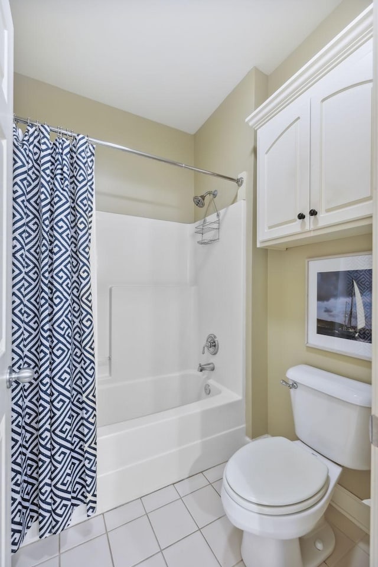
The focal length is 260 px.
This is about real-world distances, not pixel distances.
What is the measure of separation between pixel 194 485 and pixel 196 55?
272cm

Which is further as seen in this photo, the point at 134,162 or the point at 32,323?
the point at 134,162

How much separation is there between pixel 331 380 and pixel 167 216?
1.86m

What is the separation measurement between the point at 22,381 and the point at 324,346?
1.42 m

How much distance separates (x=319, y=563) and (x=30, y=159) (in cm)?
222

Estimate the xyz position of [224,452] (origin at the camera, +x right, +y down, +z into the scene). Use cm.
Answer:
(24, 114, 173)

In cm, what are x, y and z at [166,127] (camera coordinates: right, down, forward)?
(-21, -147, 243)

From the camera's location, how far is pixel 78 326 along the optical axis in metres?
1.25

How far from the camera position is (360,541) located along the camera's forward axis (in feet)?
3.95

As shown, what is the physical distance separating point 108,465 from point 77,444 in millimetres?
259

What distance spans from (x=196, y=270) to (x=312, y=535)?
185cm

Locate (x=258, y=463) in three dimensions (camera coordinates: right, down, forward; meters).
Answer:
(0.32, 0.82, 1.17)

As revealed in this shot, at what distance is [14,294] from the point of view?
43.4 inches

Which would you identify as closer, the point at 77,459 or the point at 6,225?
the point at 6,225

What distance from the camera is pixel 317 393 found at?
1295mm

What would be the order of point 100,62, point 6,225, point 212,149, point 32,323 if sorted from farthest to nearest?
1. point 212,149
2. point 100,62
3. point 32,323
4. point 6,225

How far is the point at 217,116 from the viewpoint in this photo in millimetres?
2188

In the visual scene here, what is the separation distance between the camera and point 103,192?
7.13 feet

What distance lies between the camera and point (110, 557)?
114 centimetres

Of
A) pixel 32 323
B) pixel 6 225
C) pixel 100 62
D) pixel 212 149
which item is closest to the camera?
pixel 6 225

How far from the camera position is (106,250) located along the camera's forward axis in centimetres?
213

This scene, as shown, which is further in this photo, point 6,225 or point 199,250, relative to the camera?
point 199,250

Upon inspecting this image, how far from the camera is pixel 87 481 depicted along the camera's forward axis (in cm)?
121
